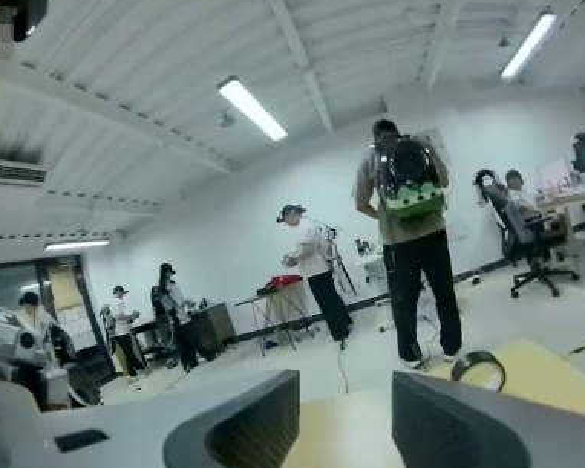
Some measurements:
Q1. Looking at this photo, what's the depth of the spot at pixel x=423, y=208? Answer in cm.
A1. Around 104 cm.

Q2. Quick one: depth of the spot at pixel x=219, y=175? Answer in cm.
A2. Its depth is about 419 cm.

Q3. The spot at pixel x=273, y=334 is how far from the camera? Answer in cm.
A3. Somewhere near 356 cm.

Q4. How far is it from the spot at pixel x=219, y=175 over to the spot at pixel x=423, y=208? Answer in cm.
A4. They're about 382 cm apart.

Q5. Find the distance between the spot at pixel x=230, y=354 and the camera. Answer in cm.
A5. The spot at pixel x=230, y=354 sits about 337 cm away.

Q6. How far does the spot at pixel x=539, y=383 lie from the point of view of this shot? Answer in cm.
A6. Looks like 14 cm.

Q7. how far apart the spot at pixel x=423, y=346 and the spot at pixel x=230, y=354
Answer in cm.
A7. Straight line: 294 cm.

